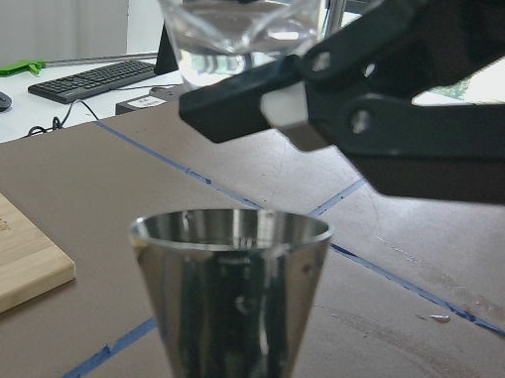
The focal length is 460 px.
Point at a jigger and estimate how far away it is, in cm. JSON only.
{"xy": [232, 274], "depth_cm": 10.9}
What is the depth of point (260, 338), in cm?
11.3
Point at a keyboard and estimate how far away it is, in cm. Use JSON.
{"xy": [93, 81], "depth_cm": 127.1}
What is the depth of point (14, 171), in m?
0.60
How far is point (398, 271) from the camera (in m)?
0.47
